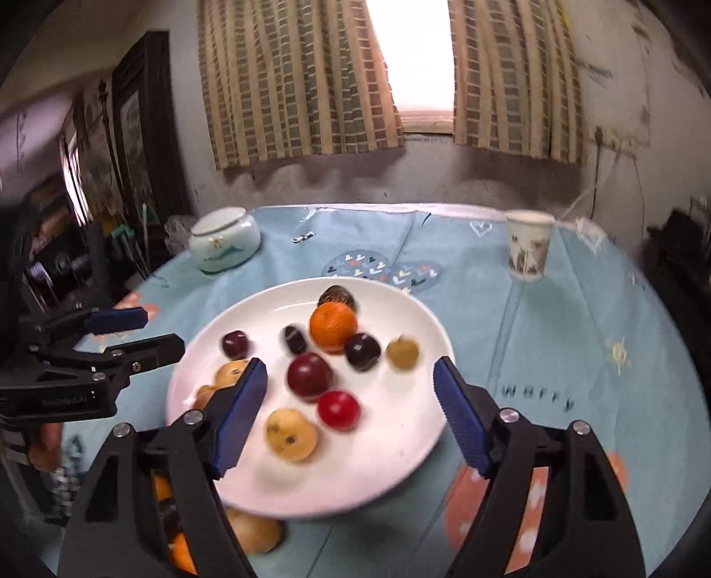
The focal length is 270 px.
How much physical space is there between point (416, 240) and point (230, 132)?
1102mm

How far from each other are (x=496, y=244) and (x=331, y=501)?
0.406 meters

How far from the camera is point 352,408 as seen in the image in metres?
0.179

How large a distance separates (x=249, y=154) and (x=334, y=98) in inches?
18.05

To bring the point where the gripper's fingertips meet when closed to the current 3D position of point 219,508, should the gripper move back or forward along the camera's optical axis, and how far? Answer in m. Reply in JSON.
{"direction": "back", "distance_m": 0.088}

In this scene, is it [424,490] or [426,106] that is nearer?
[424,490]

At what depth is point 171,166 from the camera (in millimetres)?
1191

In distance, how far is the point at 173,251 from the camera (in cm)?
110.9

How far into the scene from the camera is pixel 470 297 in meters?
0.303

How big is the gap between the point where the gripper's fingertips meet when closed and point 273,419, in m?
0.080

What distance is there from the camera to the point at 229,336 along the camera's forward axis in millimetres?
258

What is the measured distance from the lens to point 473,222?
1.497 feet

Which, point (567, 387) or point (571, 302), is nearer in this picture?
point (567, 387)

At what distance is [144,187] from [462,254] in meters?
1.715

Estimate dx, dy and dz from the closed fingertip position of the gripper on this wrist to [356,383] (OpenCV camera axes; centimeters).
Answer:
(0.2, 4.3, 9.7)

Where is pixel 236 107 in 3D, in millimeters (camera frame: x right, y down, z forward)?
(-487, -765, 881)

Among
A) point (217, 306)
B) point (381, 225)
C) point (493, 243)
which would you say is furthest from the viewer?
point (381, 225)

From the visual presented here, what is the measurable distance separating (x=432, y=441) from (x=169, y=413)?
8.22 inches

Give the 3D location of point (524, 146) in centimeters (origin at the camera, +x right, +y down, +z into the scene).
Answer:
(50.2, -42.1, 60.1)

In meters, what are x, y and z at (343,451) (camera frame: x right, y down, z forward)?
(-0.006, 0.118, 0.174)

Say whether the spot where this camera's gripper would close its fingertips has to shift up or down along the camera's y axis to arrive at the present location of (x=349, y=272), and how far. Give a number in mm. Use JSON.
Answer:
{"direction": "up", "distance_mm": 62}

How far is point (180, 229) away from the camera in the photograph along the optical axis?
3.283 ft

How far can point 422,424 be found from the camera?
171 millimetres

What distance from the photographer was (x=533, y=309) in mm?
265

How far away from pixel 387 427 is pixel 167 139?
169.5 cm

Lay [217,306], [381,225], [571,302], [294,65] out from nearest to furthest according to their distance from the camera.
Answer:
[571,302] < [217,306] < [381,225] < [294,65]

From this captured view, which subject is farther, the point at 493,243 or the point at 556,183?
the point at 556,183
